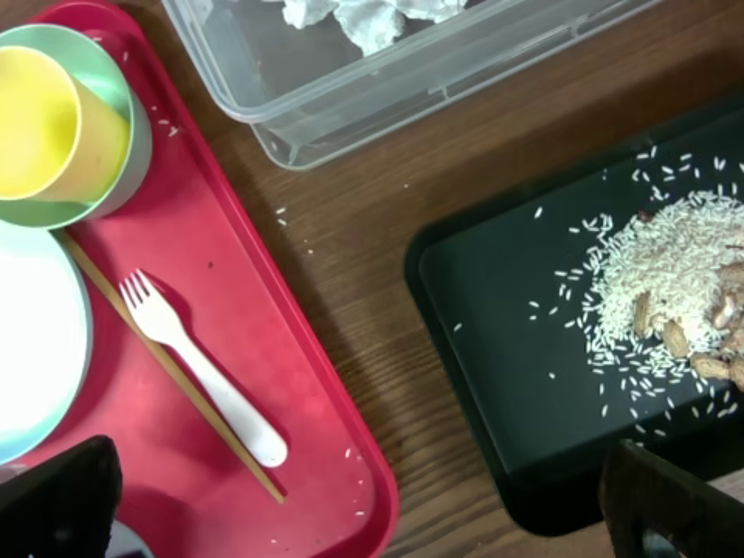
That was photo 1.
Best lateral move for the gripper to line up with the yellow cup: left.
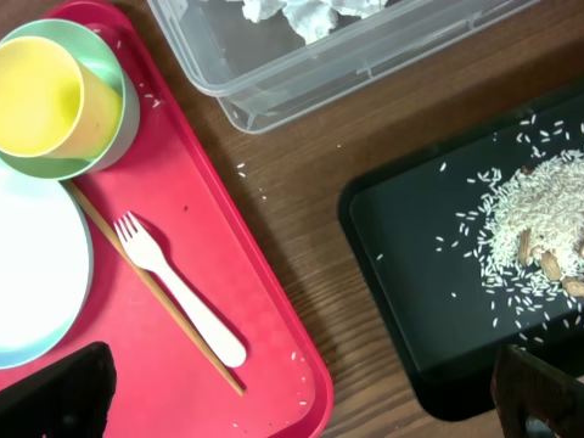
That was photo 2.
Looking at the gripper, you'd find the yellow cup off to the left in this shot.
